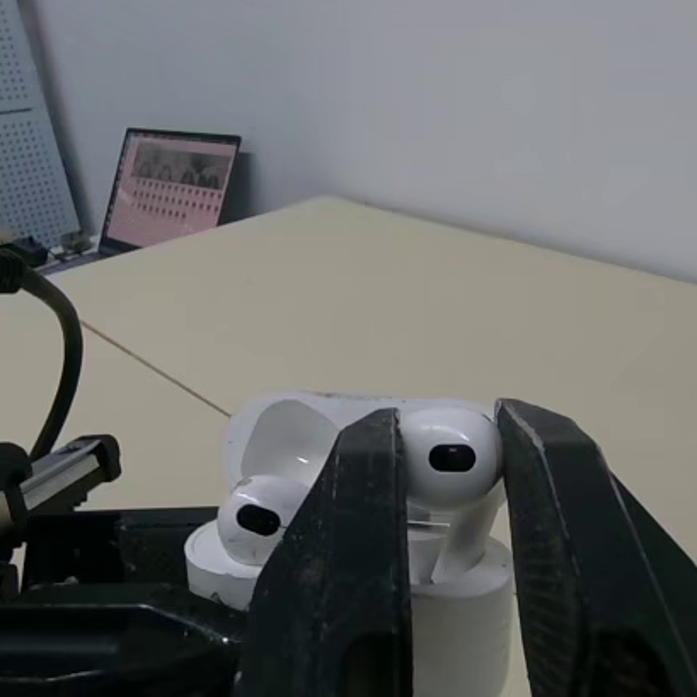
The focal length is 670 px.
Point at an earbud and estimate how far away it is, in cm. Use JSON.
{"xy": [258, 512], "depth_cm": 10.3}
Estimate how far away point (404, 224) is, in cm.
75.9
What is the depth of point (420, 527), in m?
0.102
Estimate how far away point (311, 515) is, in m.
0.073
